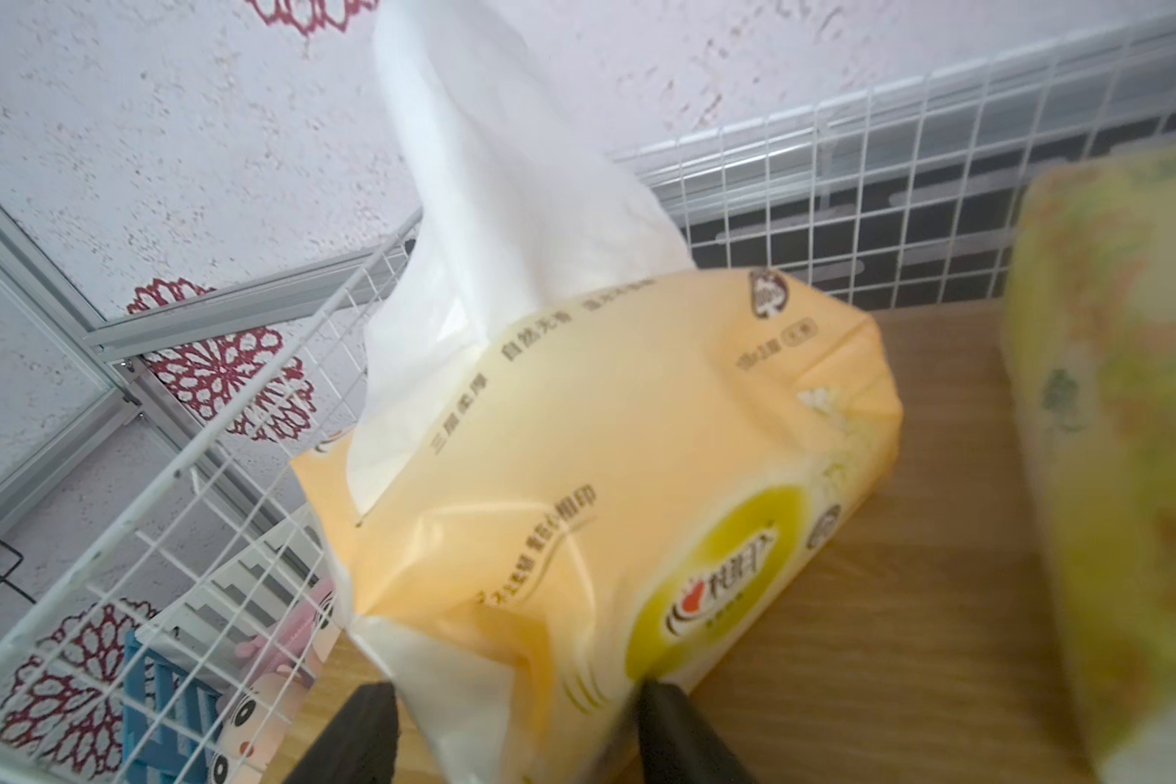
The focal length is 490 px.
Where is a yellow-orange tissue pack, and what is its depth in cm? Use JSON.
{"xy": [603, 508], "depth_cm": 8.3}
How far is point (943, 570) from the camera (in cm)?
11.0
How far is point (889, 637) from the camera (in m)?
0.105
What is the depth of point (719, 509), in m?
0.085
